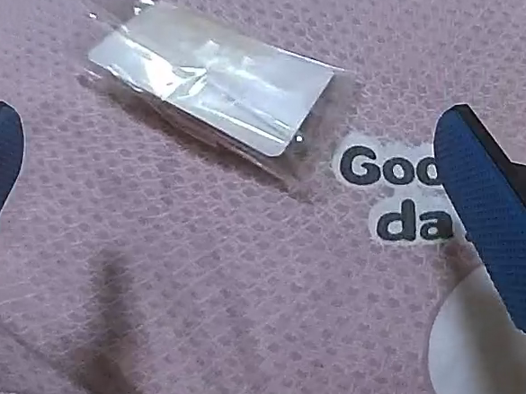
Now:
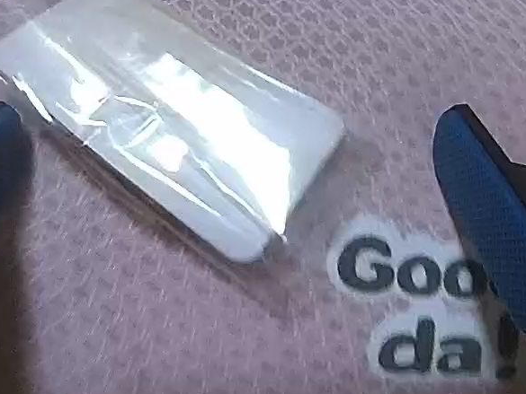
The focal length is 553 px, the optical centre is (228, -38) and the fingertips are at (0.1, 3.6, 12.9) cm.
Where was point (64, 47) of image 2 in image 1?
[140, 44]
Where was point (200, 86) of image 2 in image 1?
[235, 57]
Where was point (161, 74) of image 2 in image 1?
[207, 52]
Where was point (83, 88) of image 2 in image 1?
[155, 67]
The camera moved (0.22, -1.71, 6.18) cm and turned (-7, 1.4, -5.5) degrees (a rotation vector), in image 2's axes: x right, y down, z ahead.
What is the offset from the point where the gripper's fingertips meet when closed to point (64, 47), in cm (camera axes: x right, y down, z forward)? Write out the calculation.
In image 1: (140, 44)
Lens distortion: small
With the camera's turn undone = (140, 44) rotated by (7, -1.4, 5.5) degrees = (123, -33)
Disparity in y = -33 - 47 = -80 px
Pixels from centre = -33 - (-38) = 5 px
Depth = (focal length · move down - pixels from centre · move ahead) / disparity = (553 · (-1.71) - 5 · 6.18) / (-80) = (-945.63 - 30.9) / (-80) = -976.53 / (-80) = 12.2 cm
Right of the camera ≈ -3.8 cm
Down from the camera ≈ 1.9 cm
Offset = (right, down, depth) - fingertips = (-3.8, 1.9, 12.2) - (0.1, 3.6, 12.9) = (-3.9, -1.7, -0.7) cm
Between the fingers? no
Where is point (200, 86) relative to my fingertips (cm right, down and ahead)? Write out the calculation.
In image 1: (235, 57)
Lens distortion: small
With the camera's turn undone = (235, 57) rotated by (7, -1.4, 5.5) degrees = (216, -12)
Disparity in y = -12 - 86 = -98 px
Pixels from centre = -12 - (-38) = 26 px
Depth = (focal length · move down - pixels from centre · move ahead) / disparity = (553 · (-1.71) - 26 · 6.18) / (-98) = (-945.63 - 160.68) / (-98) = -1106.31 / (-98) = 11.3 cm
Right of the camera = (x - centre x) · depth / focal length = (200 - 228) · 11.3 / 553 = -0.6 cm
Down from the camera = (y - centre y) · depth / focal length = (86 - (-38)) · 11.3 / 553 = 2.5 cm
Offset = (right, down, depth) - fingertips = (-0.6, 2.5, 11.3) - (0.1, 3.6, 12.9) = (-0.7, -1.1, -1.6) cm
Between the fingers? maybe
